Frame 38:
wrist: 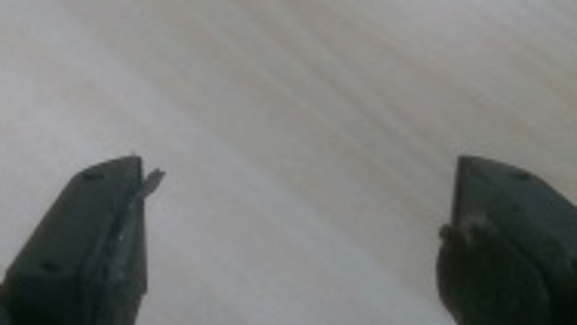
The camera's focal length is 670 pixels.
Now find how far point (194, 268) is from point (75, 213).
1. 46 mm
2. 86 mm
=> 2
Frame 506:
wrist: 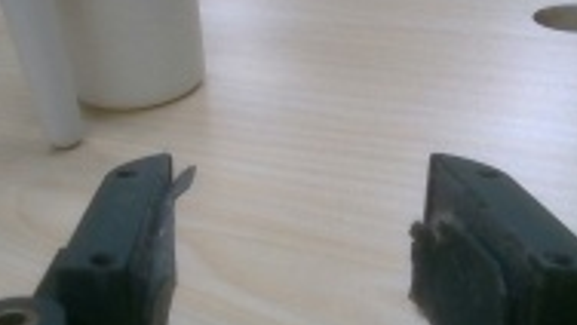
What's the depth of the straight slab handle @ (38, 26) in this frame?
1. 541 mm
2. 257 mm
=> 2
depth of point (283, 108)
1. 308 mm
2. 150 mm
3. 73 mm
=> 1
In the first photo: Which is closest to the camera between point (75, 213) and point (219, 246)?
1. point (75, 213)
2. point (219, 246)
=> 1
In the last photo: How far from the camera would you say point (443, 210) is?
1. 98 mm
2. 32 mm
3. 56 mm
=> 1
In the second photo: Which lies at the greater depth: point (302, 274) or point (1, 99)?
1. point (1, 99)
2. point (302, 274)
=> 1
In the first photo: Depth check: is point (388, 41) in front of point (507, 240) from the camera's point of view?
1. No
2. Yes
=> 1
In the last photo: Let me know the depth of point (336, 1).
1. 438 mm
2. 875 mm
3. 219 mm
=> 1
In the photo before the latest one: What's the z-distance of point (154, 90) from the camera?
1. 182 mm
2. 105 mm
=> 1
